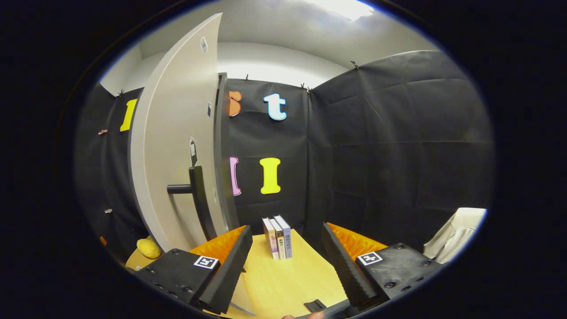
[request] Give the 3D distance separating pixel (x=224, y=172) and pixel (x=285, y=124).
[reply] 98.3 centimetres
[request] For pixel (x=285, y=124) and pixel (x=223, y=220), whose distance to the camera is larger?
[reply] Pixel (x=285, y=124)
[request] How far do you reckon pixel (x=216, y=197) is from pixel (x=286, y=227)?
[reply] 38.7 centimetres
